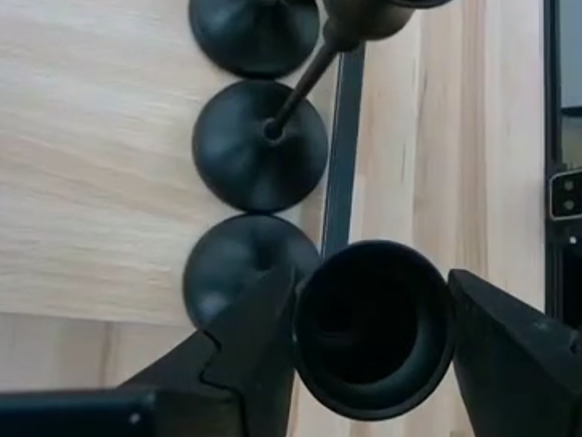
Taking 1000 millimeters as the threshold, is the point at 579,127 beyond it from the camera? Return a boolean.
false
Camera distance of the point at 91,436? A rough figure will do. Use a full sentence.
Along the camera's viewing axis, the point at 91,436 is 38 millimeters out.
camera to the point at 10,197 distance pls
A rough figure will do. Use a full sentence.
In camera coordinates, the point at 10,197 has a depth of 233 millimeters.
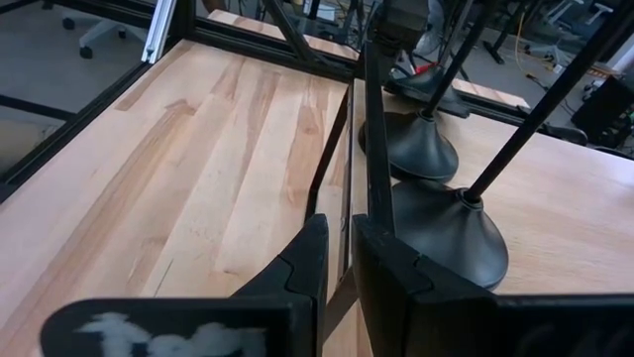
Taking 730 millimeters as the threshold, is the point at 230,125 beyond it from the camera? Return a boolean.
false
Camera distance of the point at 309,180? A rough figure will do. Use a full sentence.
Along the camera's viewing axis, the point at 309,180 is 389 millimeters out.
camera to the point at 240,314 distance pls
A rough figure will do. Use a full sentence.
In camera coordinates, the point at 240,314 has a depth of 35 millimeters.
